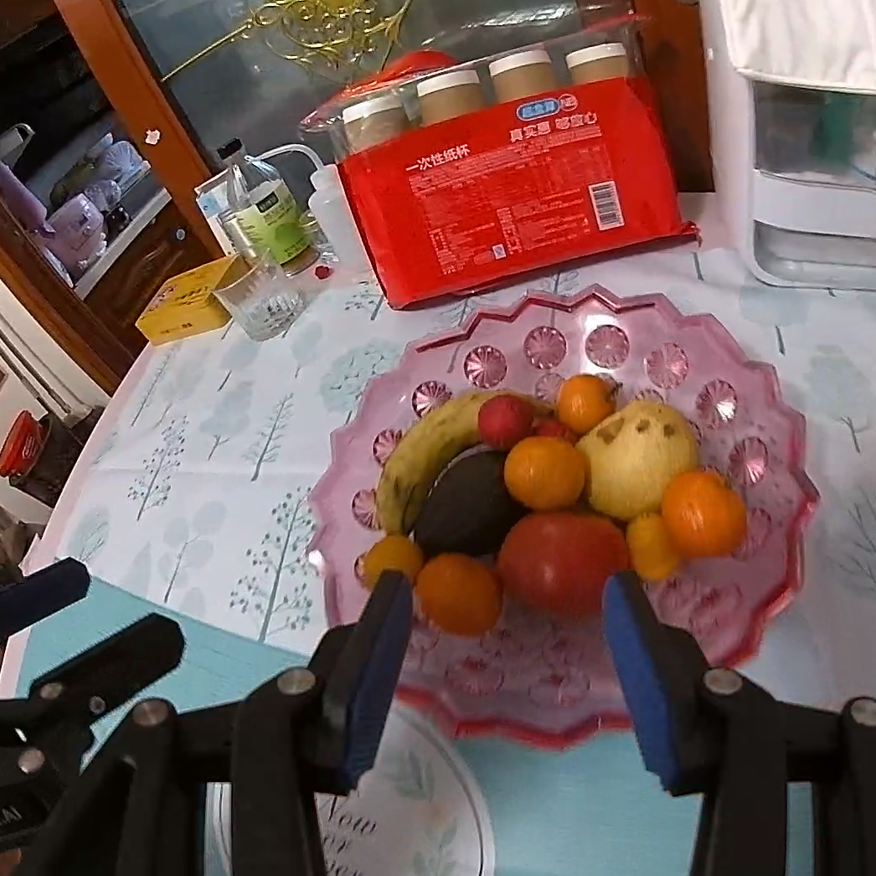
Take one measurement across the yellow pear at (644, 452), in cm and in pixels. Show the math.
Physical span ≈ 6.6 cm
Opposite edges: (587, 497), (686, 421)
Apparent span = √((686 - 587)² + (497 - 421)²) = 125 px
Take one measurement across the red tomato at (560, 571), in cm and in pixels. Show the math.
Physical span ≈ 5.0 cm
Opposite edges: (549, 612), (576, 513)
Apparent span = √((576 - 549)² + (612 - 513)²) = 103 px
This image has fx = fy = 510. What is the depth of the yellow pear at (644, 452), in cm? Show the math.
Depth = focal length · physical span / apparent span = 510 · 6.6 / 125 = 26.9 cm
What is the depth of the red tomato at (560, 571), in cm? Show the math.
Depth = focal length · physical span / apparent span = 510 · 5.0 / 103 = 24.8 cm
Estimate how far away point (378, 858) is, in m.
0.221
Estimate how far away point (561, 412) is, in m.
0.313
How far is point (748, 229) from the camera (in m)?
0.339
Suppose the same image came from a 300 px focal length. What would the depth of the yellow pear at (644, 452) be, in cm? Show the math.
Depth = focal length · physical span / apparent span = 300 · 6.6 / 125 = 15.8 cm
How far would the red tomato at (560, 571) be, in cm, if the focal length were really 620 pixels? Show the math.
Depth = focal length · physical span / apparent span = 620 · 5.0 / 103 = 30.1 cm
